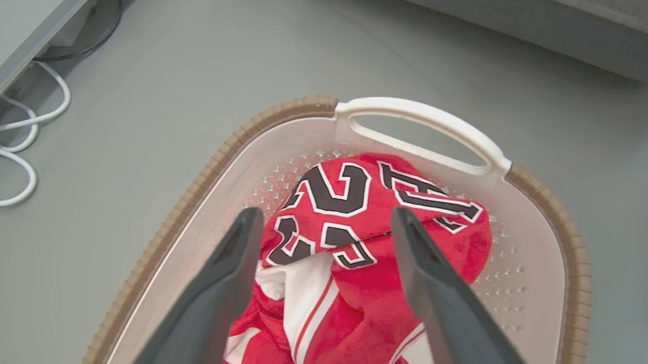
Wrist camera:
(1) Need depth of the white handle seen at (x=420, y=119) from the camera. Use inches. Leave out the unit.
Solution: 7.7
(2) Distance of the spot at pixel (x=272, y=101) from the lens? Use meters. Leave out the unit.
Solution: 0.428
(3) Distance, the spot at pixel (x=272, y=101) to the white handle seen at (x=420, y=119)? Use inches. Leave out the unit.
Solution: 10.6
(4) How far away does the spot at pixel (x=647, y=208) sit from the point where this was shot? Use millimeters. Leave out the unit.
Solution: 320
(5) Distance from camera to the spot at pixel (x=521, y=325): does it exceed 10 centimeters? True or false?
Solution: True
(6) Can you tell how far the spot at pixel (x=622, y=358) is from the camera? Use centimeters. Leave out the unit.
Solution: 27.4
